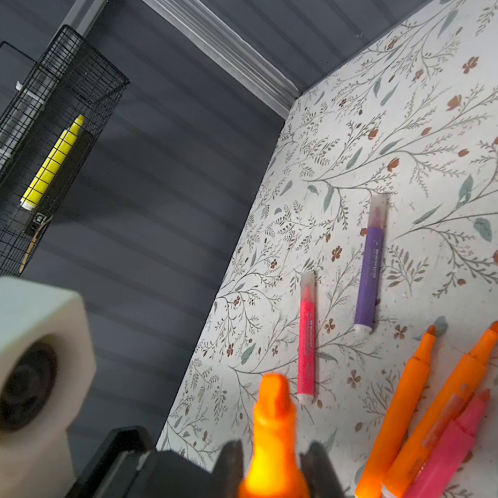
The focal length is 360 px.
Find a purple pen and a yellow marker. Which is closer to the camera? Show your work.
Purple pen: at (377, 204), depth ≈ 35.7 cm
Yellow marker: at (67, 139), depth ≈ 43.1 cm
Depths: 35.7 < 43.1
Closer: purple pen
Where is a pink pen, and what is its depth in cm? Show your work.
Position in the image: (306, 340)
Endpoints: (305, 400), (309, 270)
Apparent size = sqrt((309 - 305)^2 + (400 - 270)^2) = 130 px
Physical size ≈ 13.2 cm
Depth = focal length * physical size / apparent size = 360 * 13.2 / 130 = 36.6 cm
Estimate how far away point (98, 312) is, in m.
0.58
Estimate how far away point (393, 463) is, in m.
0.23
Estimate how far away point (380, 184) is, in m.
0.38
